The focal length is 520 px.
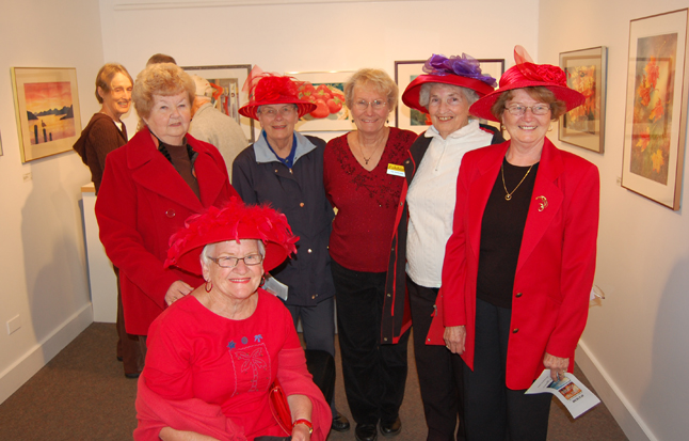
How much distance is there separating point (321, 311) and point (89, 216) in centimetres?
269

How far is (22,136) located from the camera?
3764mm

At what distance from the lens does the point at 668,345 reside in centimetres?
253

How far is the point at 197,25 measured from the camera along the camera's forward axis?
5.12 metres

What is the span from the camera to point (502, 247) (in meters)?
1.99

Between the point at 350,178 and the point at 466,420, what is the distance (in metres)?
1.21

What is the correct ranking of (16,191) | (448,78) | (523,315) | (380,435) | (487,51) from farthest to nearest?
(487,51), (16,191), (380,435), (448,78), (523,315)

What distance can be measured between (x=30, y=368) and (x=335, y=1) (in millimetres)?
4019

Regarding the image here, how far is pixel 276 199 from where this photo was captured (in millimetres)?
2619

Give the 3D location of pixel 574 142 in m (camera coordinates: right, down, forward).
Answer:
(1.73, -0.58, 3.94)

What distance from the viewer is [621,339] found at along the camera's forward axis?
3102 mm

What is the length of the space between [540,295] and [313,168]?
1.28 m

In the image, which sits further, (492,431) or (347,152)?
(347,152)

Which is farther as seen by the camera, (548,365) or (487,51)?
(487,51)

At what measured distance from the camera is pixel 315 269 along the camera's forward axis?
106 inches

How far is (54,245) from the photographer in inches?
165

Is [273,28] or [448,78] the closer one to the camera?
[448,78]

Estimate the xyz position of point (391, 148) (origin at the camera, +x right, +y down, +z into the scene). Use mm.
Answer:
(235, -354, 2598)

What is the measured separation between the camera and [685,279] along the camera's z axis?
94.0 inches

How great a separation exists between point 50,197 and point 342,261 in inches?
110

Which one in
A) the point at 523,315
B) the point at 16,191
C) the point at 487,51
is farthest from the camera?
the point at 487,51

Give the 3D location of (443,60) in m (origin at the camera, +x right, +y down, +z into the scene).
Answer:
(0.44, -0.71, 2.33)

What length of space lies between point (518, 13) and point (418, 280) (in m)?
3.59
